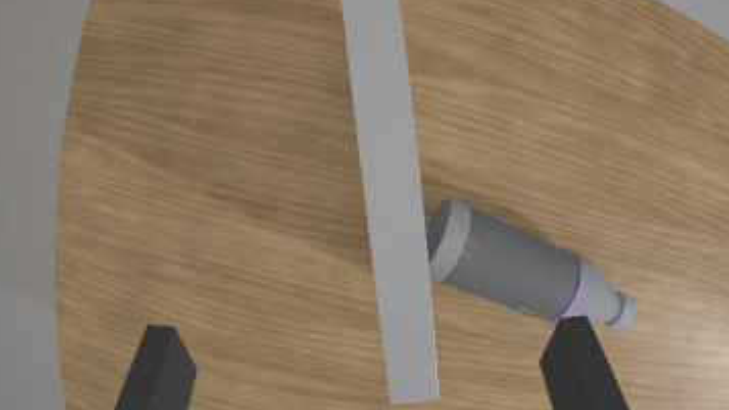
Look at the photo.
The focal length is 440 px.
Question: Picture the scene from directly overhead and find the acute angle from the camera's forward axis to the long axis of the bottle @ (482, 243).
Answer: 69 deg

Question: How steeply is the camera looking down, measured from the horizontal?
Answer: 80 deg

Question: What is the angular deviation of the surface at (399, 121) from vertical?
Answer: 90 deg

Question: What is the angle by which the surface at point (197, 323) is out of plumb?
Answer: 90 deg

